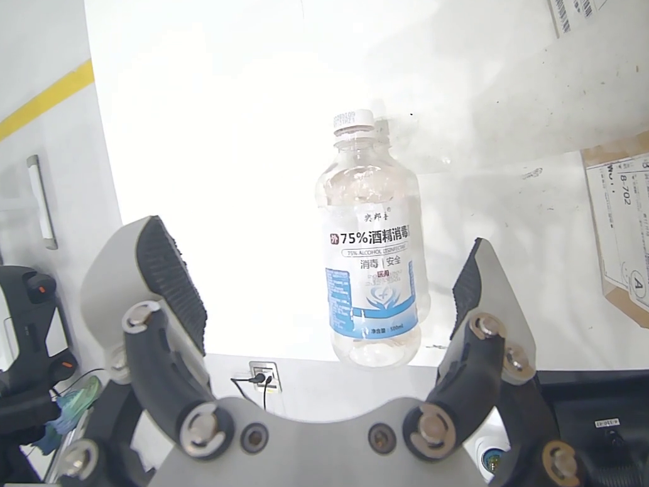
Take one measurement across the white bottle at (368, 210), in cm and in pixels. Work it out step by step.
Actual span ≈ 17.1 cm
Edges: (359, 110), (383, 367)
Span in pixels = sqrt((383 - 359)^2 + (367 - 110)^2) = 258 px
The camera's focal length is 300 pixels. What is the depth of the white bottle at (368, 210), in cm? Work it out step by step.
Distance from the camera = focal length * actual span / span in pixels = 300 * 17.1 / 258 = 19.9 cm
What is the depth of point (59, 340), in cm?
141.7
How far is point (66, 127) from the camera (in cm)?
127.1
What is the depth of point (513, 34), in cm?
19.5
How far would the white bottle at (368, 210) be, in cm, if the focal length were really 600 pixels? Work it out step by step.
Distance from the camera = focal length * actual span / span in pixels = 600 * 17.1 / 258 = 39.8 cm
